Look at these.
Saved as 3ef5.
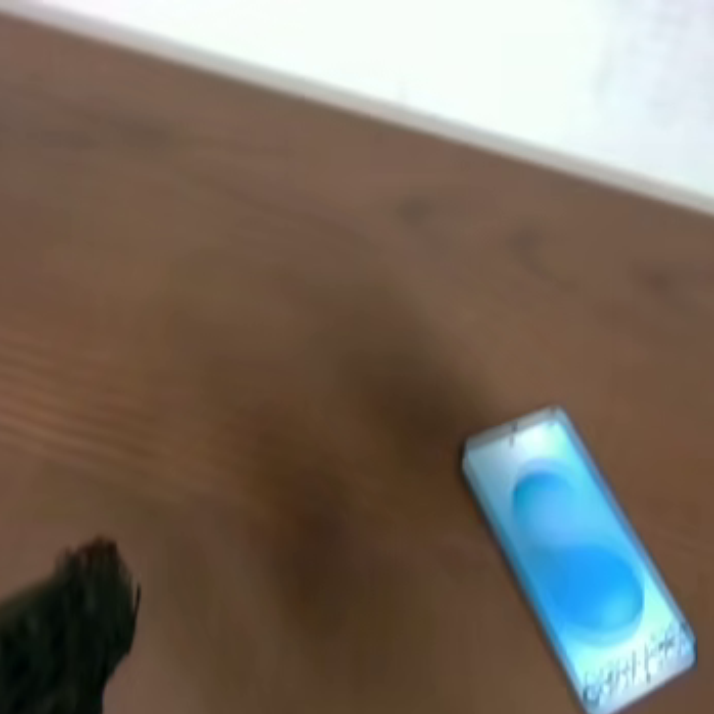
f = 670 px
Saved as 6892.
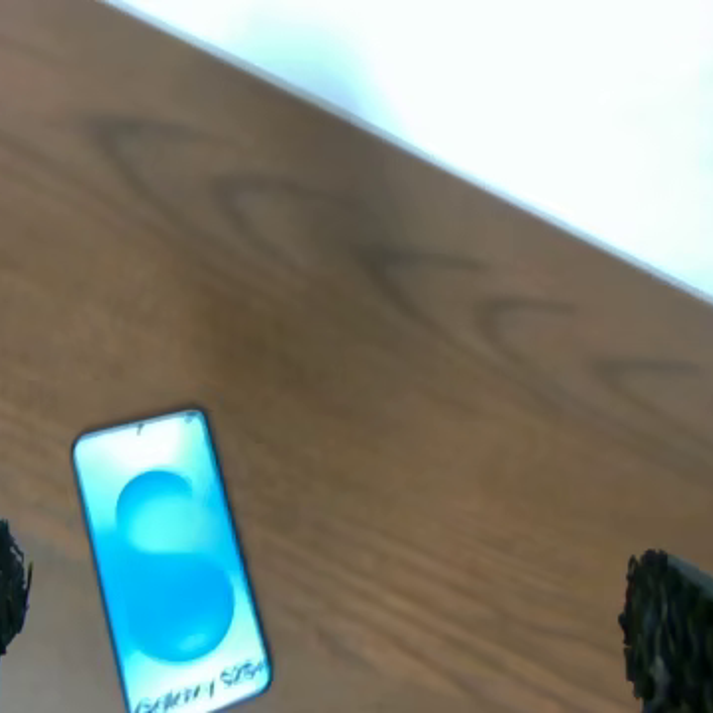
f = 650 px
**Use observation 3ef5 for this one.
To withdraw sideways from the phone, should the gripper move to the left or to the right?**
left

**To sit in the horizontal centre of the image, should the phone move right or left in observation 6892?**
right

